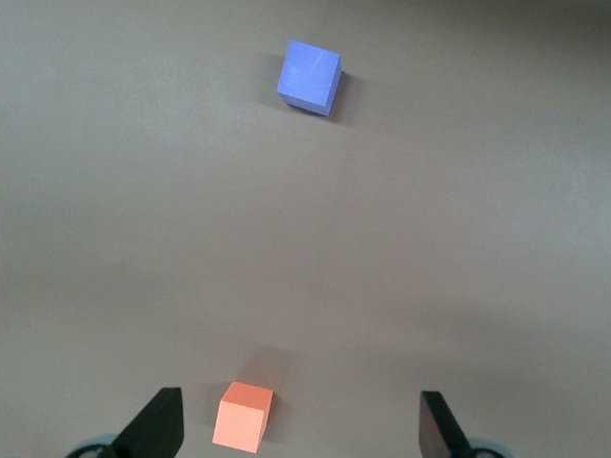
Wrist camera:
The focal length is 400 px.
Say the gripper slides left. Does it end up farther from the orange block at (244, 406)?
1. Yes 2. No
2. No
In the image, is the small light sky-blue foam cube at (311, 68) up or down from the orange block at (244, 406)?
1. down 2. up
2. up
